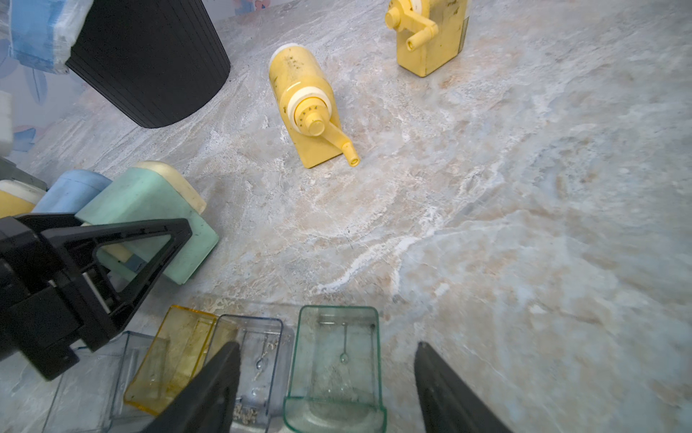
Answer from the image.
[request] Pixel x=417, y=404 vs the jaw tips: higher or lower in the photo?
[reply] Lower.
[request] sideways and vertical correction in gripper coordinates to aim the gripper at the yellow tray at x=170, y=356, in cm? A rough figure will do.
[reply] left by 13 and down by 9
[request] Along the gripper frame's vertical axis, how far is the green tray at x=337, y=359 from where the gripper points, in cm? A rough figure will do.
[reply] down by 7
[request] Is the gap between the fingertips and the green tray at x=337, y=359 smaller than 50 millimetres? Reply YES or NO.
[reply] NO.
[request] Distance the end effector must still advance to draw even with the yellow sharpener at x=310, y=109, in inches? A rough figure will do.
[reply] 5
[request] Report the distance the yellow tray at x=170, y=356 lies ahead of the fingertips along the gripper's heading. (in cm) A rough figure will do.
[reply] 6
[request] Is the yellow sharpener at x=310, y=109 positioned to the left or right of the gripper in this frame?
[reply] left
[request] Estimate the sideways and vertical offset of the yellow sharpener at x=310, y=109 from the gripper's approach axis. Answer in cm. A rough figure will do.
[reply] left by 2 and up by 7
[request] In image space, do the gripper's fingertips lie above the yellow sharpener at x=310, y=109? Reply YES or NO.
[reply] NO.
